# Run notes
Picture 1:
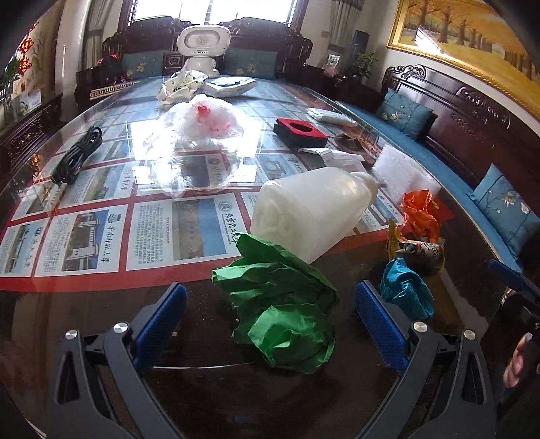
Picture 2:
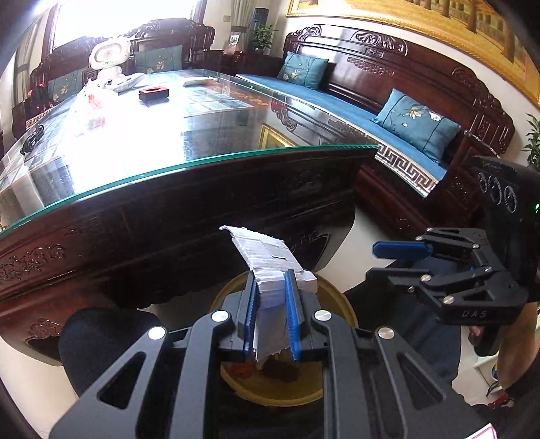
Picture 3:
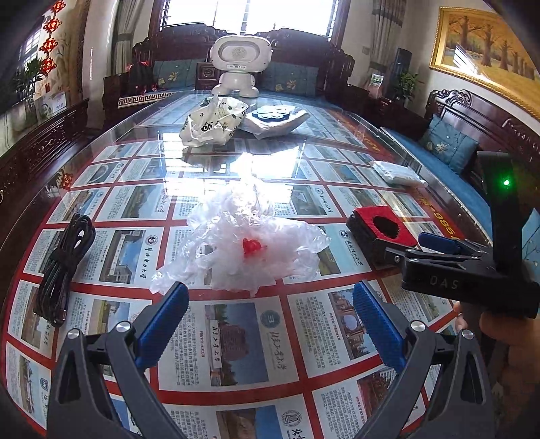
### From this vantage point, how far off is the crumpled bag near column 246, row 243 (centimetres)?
12.1cm

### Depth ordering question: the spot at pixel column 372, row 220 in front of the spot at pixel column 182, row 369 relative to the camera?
no

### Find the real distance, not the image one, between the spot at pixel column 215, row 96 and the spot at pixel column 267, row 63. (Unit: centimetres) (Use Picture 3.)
57.2cm

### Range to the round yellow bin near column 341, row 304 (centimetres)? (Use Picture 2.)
39.3cm

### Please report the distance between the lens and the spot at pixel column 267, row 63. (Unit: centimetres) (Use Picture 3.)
67.8cm

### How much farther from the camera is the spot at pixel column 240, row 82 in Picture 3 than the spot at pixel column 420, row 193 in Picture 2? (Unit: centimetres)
10.6cm

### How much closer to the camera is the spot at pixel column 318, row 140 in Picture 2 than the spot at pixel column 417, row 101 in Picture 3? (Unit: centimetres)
106.3cm

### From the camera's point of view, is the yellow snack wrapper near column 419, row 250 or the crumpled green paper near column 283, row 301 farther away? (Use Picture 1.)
the yellow snack wrapper

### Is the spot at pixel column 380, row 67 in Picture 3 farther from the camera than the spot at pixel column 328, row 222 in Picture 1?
yes

